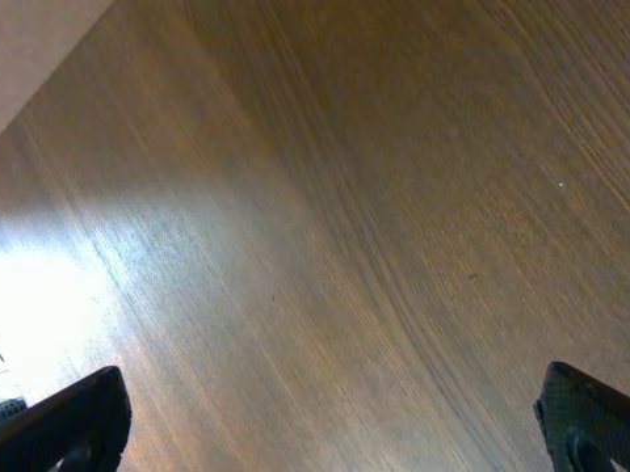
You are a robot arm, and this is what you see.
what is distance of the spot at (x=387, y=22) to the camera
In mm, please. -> 301 mm
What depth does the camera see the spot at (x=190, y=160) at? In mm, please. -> 366 mm
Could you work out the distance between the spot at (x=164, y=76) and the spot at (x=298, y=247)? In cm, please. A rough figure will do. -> 19 cm
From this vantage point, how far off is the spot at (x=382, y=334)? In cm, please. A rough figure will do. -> 31 cm
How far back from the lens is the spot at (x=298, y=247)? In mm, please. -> 334 mm
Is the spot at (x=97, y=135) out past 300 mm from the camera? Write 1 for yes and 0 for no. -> 1
